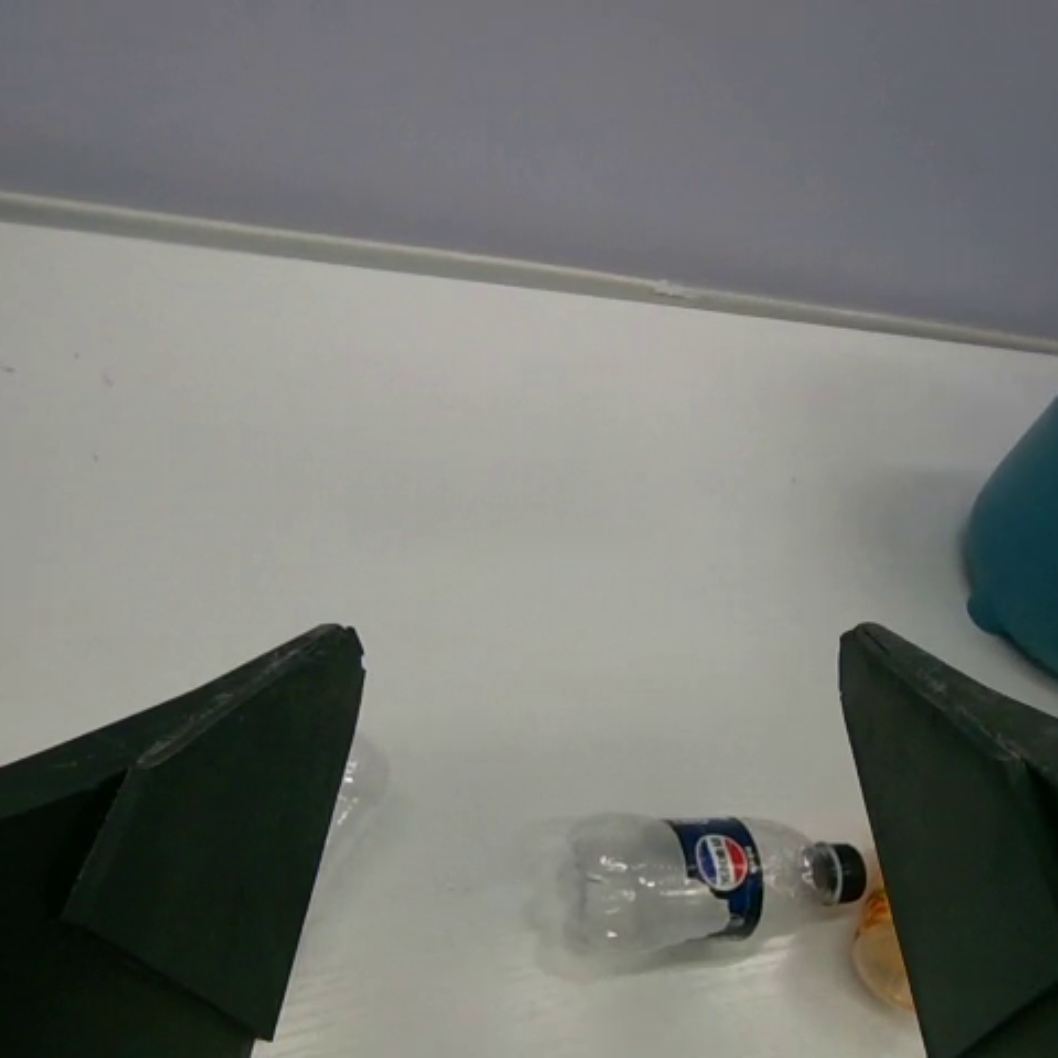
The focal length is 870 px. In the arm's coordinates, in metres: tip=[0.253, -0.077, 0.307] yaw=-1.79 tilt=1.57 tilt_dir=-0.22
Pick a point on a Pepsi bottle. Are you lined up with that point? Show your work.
Pepsi bottle: at (695, 878)
Spot straight below the gripper: (405, 997)
Offset right in the picture ≈ 0.116 m
Offset up in the picture ≈ 0.046 m
Picture right, in the arm's axes = (cos(yaw), sin(yaw)) = (cos(-1.79), sin(-1.79)) = (-0.217, -0.976)
Picture up, in the arm's axes = (-sin(yaw), cos(yaw)) = (0.976, -0.217)
Move = offset right × picture right + offset up × picture up = 0.116 × (-0.217, -0.976) + 0.046 × (0.976, -0.217) = (0.020, -0.123) m
Goal = tip + move = (0.253, -0.077) + (0.020, -0.123) = (0.273, -0.200) m
Length of the move = √(0.020² + (-0.123)²) = 0.125 m
Lined up (within 0.02 m)? 0.125 ≥ 0.02, so no
